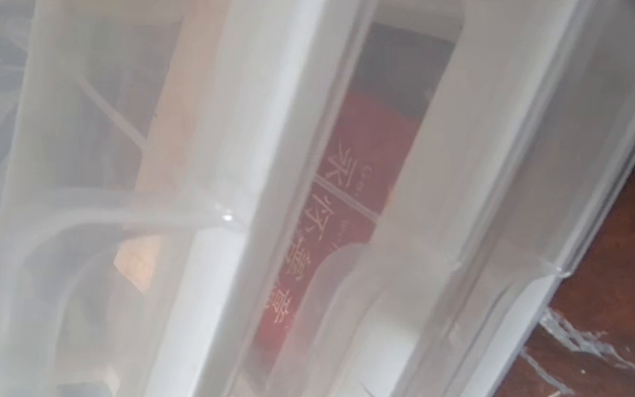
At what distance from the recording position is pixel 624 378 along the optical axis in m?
0.160

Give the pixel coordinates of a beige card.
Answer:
[185,116]

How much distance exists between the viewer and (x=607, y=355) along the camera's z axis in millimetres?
165

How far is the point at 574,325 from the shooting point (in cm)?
17.3

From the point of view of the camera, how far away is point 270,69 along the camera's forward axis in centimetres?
7.9

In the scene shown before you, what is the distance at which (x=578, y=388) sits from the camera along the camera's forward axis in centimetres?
16.8

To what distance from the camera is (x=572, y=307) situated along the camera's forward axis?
0.174 m
